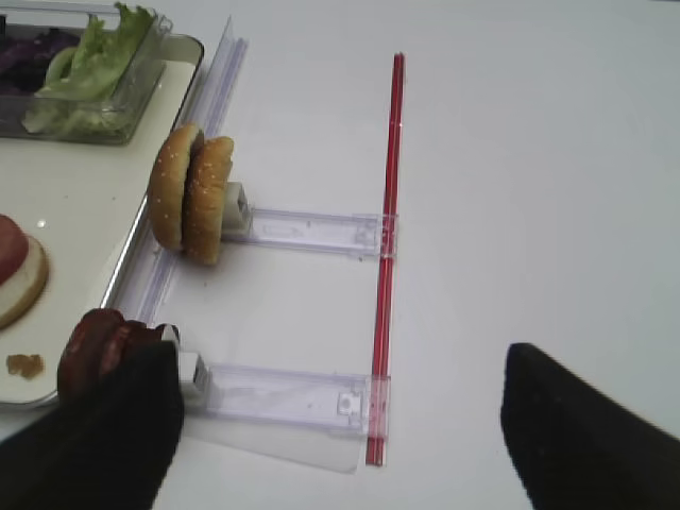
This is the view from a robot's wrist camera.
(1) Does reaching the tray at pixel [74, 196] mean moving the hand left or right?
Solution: left
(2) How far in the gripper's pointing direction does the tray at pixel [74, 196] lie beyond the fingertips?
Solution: 30.4 cm
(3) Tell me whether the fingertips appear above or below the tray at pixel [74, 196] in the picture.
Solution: below
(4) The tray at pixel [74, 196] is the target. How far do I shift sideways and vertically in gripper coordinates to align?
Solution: 21.3 cm to the left / 4.8 cm down
